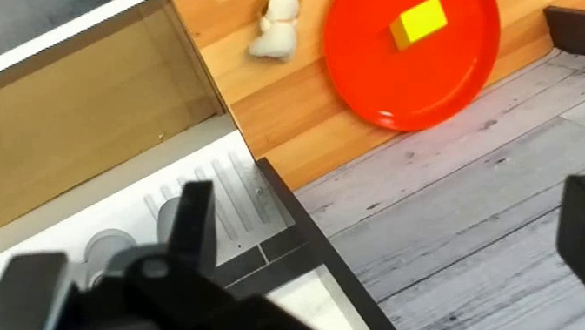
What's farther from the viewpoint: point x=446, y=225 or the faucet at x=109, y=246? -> the faucet at x=109, y=246
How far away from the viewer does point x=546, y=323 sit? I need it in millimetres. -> about 346mm
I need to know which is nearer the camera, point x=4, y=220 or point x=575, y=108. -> point x=575, y=108
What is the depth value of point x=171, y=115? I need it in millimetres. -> about 699mm
